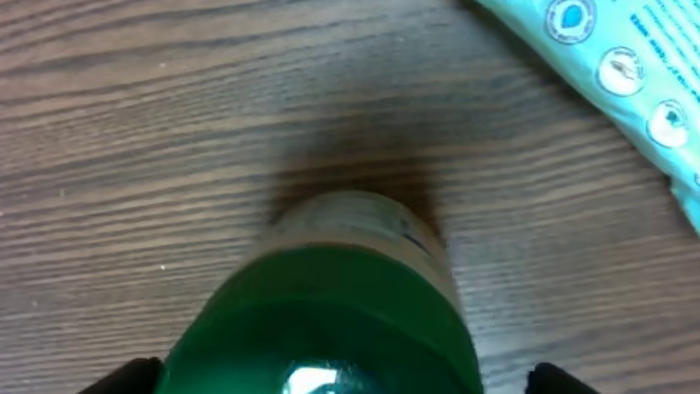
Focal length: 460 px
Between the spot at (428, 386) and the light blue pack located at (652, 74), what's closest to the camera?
spot at (428, 386)
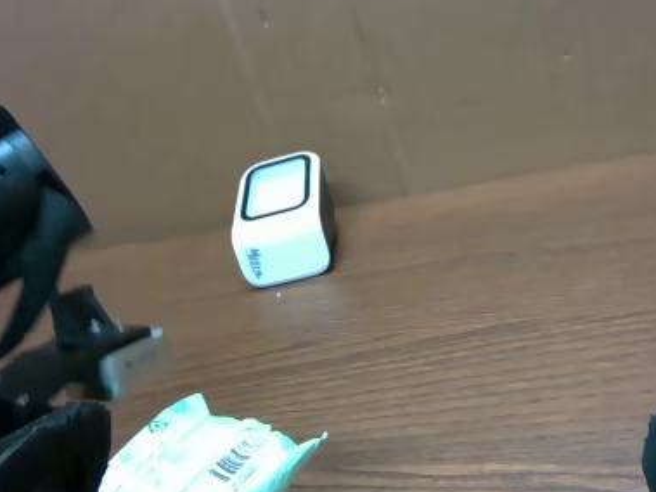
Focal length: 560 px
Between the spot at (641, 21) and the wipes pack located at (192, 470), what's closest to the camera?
wipes pack located at (192, 470)
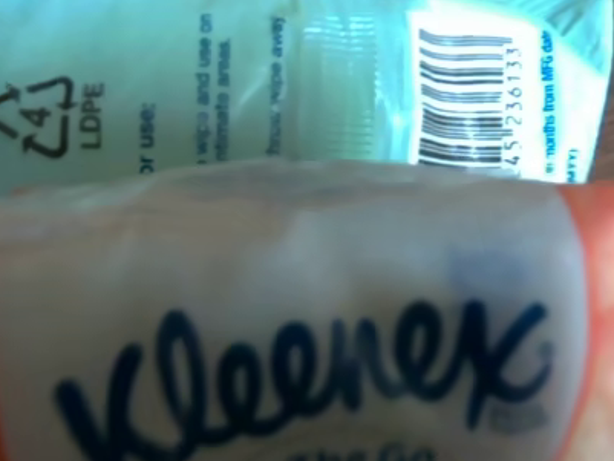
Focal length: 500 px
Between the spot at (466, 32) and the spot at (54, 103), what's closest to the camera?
spot at (54, 103)
